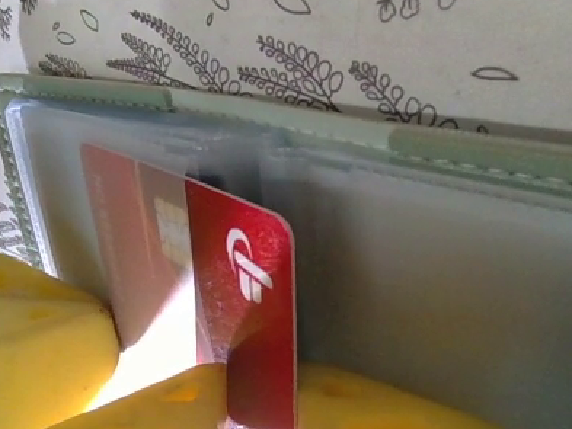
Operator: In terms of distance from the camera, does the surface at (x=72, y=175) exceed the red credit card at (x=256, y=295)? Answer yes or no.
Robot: Yes.
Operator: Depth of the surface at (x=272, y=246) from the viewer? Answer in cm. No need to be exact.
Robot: 8 centimetres.
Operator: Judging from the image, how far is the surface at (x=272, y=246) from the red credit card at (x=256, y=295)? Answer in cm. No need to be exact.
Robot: 1 centimetre.
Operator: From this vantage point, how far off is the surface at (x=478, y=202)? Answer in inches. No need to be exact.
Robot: 3 inches.
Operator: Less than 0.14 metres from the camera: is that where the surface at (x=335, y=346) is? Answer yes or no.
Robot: Yes.
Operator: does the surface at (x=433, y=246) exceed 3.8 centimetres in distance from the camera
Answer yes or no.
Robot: Yes.
